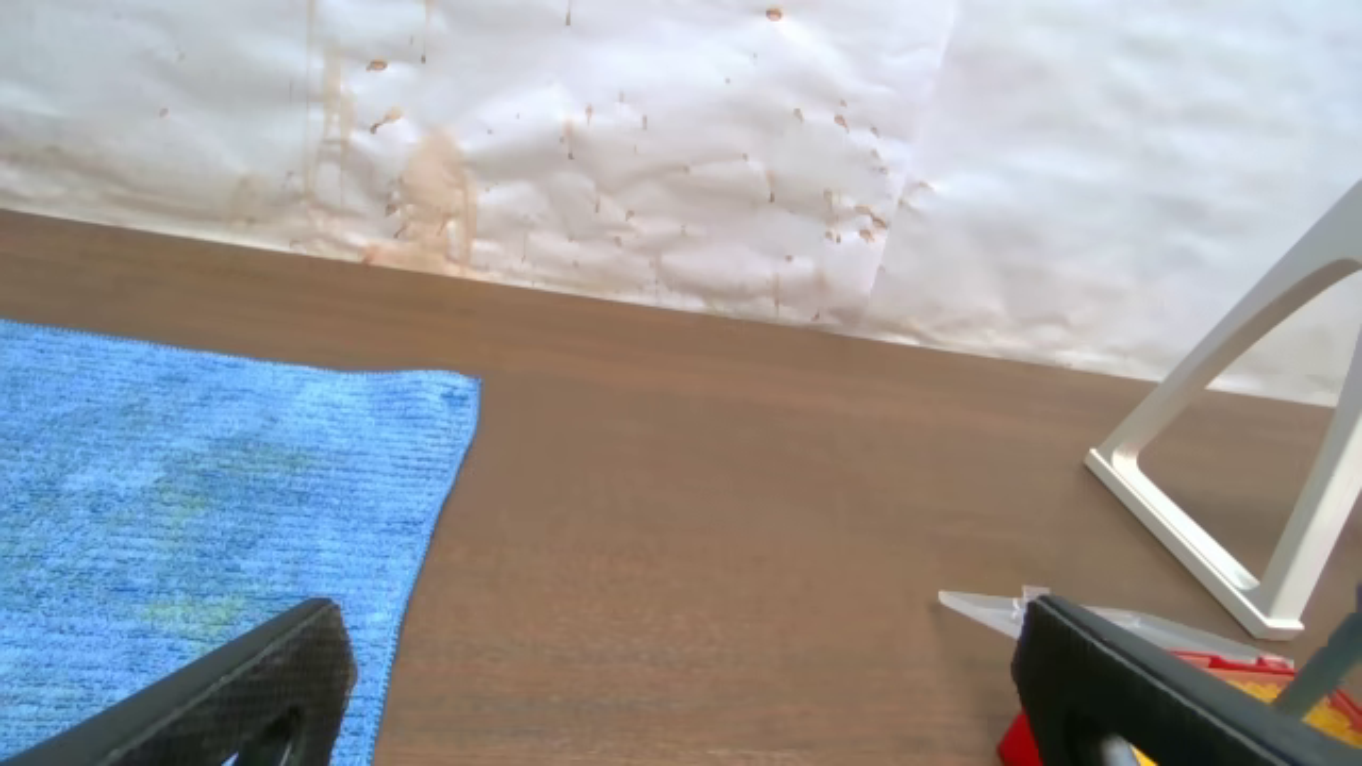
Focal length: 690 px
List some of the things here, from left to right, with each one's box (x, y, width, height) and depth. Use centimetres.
1. blue cloth: [0, 321, 479, 443], 31.4 cm
2. white plastic stand: [1085, 183, 277, 455], 37.9 cm

